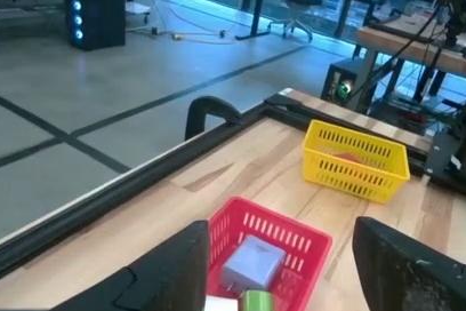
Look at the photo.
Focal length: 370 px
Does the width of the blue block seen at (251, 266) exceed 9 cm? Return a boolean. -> false
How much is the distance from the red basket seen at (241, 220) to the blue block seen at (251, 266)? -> 6.0 cm
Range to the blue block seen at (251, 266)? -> 35.4 cm
